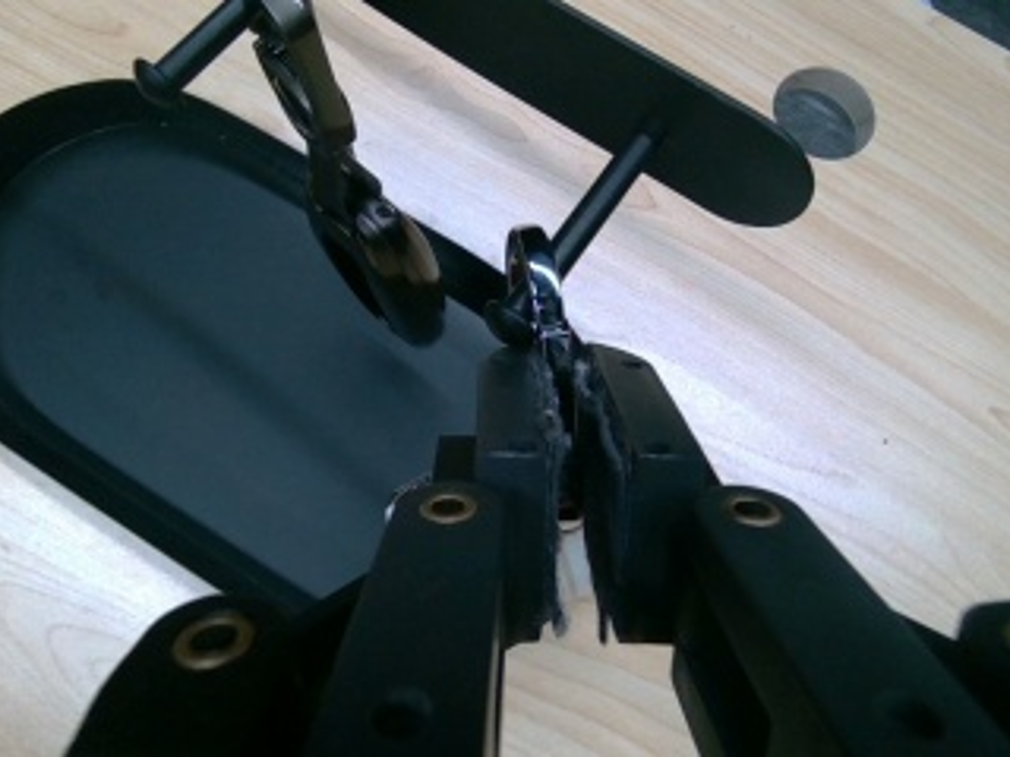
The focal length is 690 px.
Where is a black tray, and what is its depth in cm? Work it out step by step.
Position in the image: (143, 335)
Edge pixels: (87, 496), (293, 152)
Span in the image = √((293 - 87)² + (496 - 152)²) = 401 px
Physical span ≈ 16.6 cm
Distance from the camera = focal length · physical span / span in the image = 690 · 16.6 / 401 = 28.6 cm
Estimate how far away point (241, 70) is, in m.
0.32
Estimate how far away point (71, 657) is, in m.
0.26
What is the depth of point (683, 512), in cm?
7.7
